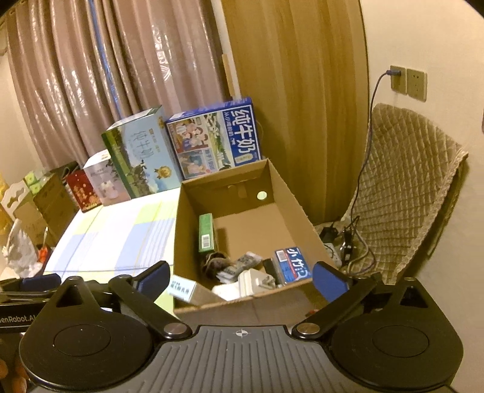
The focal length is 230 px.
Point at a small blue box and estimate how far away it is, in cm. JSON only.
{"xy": [295, 269], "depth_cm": 37.8}
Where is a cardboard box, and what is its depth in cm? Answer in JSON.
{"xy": [214, 138], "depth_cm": 68.8}
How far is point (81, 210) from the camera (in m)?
0.751
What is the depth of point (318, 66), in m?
0.640
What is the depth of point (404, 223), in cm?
56.5
